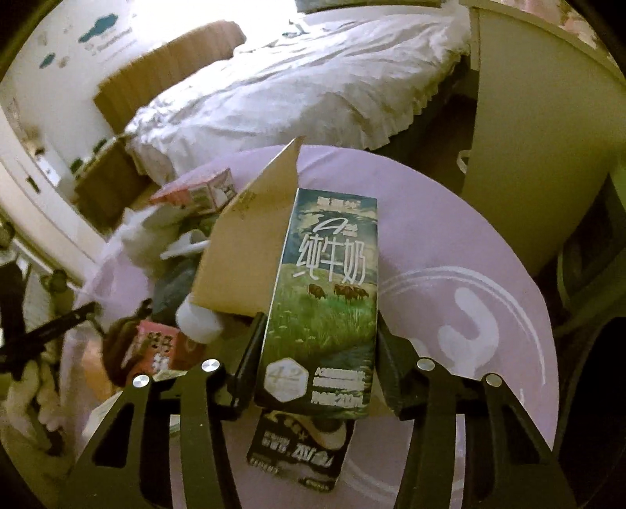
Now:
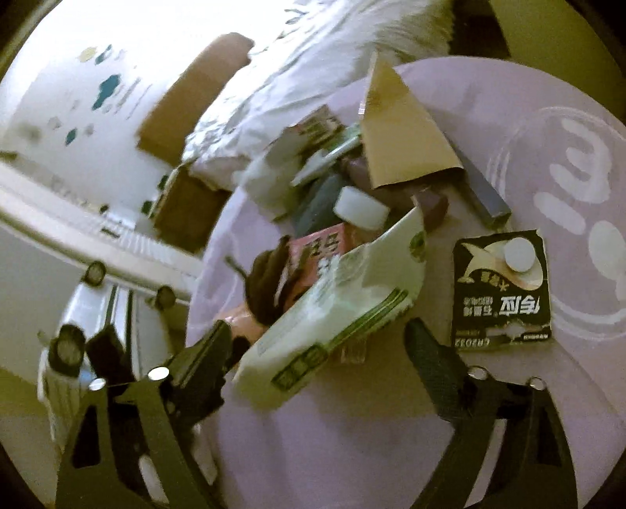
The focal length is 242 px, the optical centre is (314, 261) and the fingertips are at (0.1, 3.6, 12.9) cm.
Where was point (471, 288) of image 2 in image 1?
[273, 426]
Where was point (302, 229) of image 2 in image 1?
[157, 306]
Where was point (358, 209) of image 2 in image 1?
[190, 324]
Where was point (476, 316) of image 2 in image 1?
[271, 449]
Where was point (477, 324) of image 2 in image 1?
[271, 455]
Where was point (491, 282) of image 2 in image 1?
[292, 429]
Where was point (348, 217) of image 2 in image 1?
[182, 328]
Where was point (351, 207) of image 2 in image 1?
[185, 320]
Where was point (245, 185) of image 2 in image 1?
[121, 240]
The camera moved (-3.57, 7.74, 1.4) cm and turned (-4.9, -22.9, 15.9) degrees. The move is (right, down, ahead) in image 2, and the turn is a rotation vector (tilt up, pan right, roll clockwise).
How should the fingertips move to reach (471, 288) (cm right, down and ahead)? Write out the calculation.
In image 1: (273, 426)
Lens distortion: too large to triangulate
Depth ≈ 12.0 cm
Right of the camera ≈ 9.2 cm
Down from the camera ≈ 1.6 cm
Offset = (right, down, depth) - fingertips = (9.2, 1.6, 12.0) - (0.1, 3.6, 12.9) = (9.1, -2.0, -0.9) cm
Between the fingers? no
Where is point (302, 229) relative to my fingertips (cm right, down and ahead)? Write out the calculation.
In image 1: (157, 306)
Lens distortion: too large to triangulate
Depth ≈ 20.4 cm
Right of the camera = (x - centre x) × depth / focal length = (302 - 314) × 20.4 / 242 = -1.0 cm
Down from the camera = (y - centre y) × depth / focal length = (229 - 261) × 20.4 / 242 = -2.7 cm
Offset = (right, down, depth) - fingertips = (-1.0, -2.7, 20.4) - (0.1, 3.6, 12.9) = (-1.1, -6.3, 7.5) cm
Between the fingers? no
